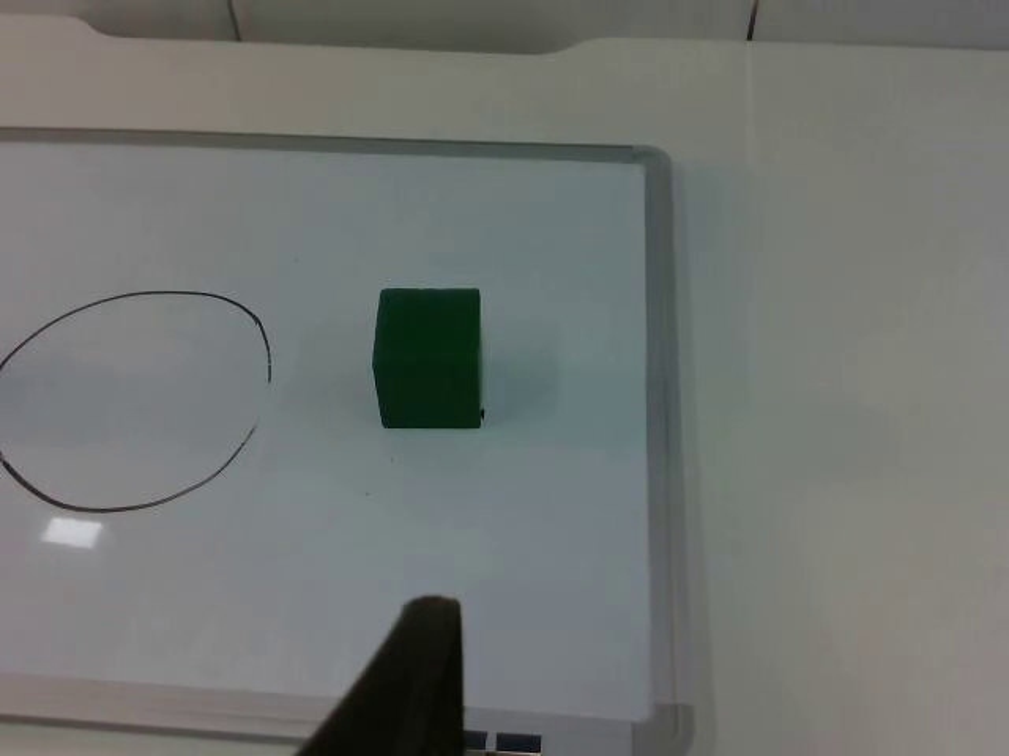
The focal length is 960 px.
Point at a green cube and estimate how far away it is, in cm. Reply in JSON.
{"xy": [428, 356], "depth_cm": 43.2}
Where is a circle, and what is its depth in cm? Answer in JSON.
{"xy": [128, 402], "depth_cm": 48.7}
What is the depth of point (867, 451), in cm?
45.9
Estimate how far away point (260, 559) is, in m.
0.426
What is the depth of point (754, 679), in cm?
39.0
